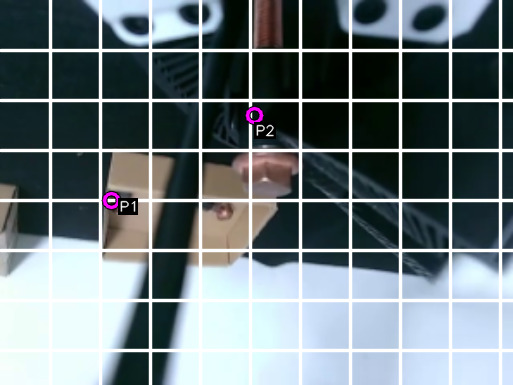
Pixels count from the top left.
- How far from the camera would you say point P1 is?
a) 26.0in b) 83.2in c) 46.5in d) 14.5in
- d) 14.5in
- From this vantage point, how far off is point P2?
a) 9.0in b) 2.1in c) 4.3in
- c) 4.3in
